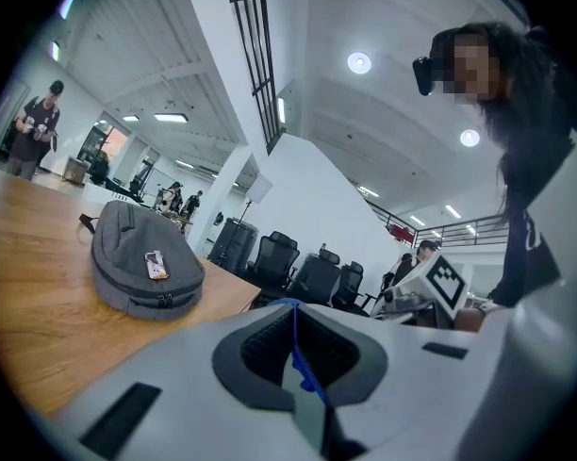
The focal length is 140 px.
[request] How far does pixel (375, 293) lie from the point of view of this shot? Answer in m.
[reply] 2.99 meters.
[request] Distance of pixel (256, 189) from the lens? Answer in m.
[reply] Roughly 2.16 meters from the viewpoint.
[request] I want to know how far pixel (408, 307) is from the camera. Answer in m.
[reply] Somewhere near 0.12 meters.
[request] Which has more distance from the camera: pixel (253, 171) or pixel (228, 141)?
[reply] That would be pixel (253, 171).
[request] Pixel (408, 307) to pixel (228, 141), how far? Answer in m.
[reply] ~4.01 meters
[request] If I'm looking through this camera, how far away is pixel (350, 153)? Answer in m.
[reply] About 5.63 meters from the camera.
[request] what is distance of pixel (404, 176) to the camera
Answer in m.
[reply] Its depth is about 5.06 meters.
